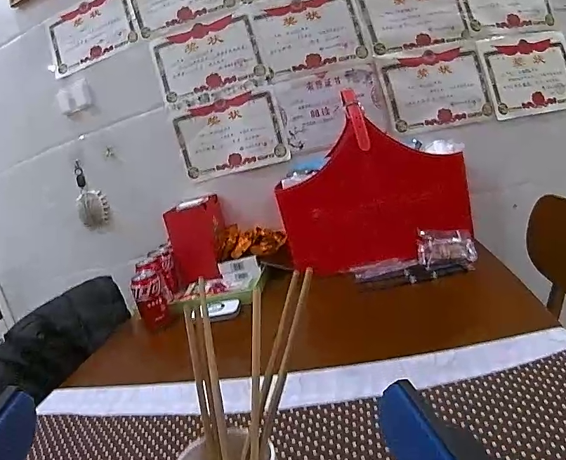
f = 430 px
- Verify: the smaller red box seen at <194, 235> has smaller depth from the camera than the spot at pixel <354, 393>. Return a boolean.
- false
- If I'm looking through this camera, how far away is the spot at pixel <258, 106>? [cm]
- ~104.1 centimeters
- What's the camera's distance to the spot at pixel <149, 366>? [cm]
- ~67.9 centimeters
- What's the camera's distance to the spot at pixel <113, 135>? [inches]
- ~43.3 inches
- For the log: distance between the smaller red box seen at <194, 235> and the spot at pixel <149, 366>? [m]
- ~0.385 meters
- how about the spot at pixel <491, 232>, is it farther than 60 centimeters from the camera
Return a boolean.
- true
